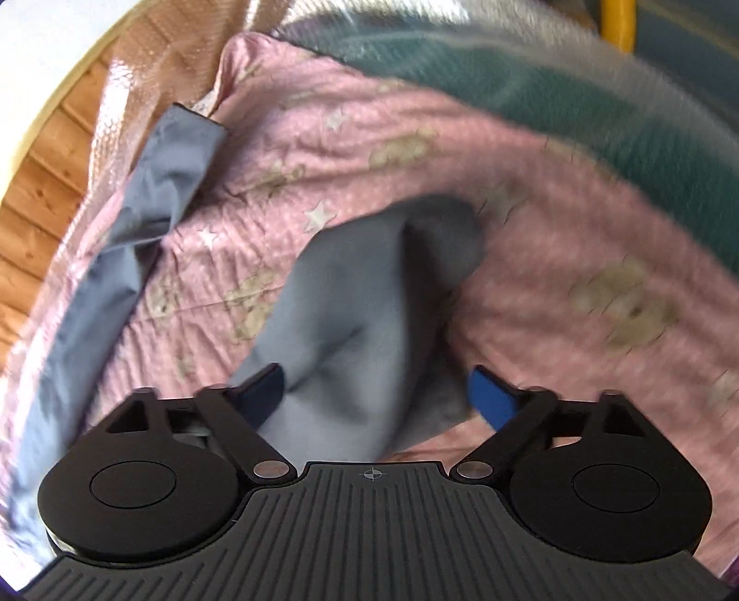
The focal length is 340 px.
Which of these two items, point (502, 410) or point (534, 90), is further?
point (534, 90)

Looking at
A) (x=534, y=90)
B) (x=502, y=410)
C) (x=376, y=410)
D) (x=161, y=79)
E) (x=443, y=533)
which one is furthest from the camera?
(x=161, y=79)

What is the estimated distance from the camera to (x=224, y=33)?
1.129 ft

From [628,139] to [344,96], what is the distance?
30.7 cm

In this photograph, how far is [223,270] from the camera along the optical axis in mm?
297

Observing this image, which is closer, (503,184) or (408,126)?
(503,184)

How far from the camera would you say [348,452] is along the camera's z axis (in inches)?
5.81

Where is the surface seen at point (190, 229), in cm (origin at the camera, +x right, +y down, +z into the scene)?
(-21.8, -6.6, 34.6)

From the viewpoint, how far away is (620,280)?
0.18 meters

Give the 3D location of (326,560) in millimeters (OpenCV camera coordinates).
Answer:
(-7, 38, 36)

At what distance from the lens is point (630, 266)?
185 mm

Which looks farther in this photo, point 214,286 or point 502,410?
point 214,286

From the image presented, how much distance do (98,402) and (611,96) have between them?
2.213ft

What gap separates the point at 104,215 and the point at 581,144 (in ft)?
2.13

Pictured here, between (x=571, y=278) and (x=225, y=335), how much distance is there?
0.877 ft

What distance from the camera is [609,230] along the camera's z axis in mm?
199

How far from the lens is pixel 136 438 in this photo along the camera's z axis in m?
0.06

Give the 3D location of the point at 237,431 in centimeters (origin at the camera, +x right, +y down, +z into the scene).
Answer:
(-3.2, 3.3, 6.8)

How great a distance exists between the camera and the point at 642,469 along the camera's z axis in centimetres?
4.5

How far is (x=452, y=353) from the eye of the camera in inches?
7.94

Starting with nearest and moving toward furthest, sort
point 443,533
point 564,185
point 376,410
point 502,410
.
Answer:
point 443,533 → point 502,410 → point 376,410 → point 564,185

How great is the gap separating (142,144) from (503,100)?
19.42 inches

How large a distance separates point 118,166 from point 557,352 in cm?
59.9
